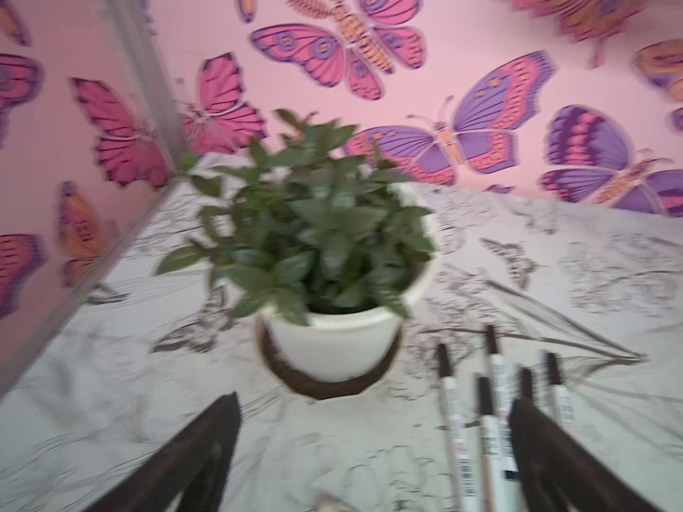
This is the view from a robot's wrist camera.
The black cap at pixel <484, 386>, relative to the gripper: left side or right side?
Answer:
Right
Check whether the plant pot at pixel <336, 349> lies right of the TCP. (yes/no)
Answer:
No
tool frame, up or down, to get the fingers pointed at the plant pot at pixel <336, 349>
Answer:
Down
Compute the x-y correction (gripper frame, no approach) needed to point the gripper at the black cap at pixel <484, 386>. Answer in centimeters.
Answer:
11.7 cm to the right; 16.3 cm down
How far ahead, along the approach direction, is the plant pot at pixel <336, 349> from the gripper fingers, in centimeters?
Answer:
10.6 cm
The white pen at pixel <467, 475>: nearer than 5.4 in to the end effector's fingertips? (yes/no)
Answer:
No
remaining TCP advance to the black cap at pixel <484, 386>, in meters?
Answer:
0.143 m
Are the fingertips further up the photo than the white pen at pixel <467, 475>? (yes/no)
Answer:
Yes
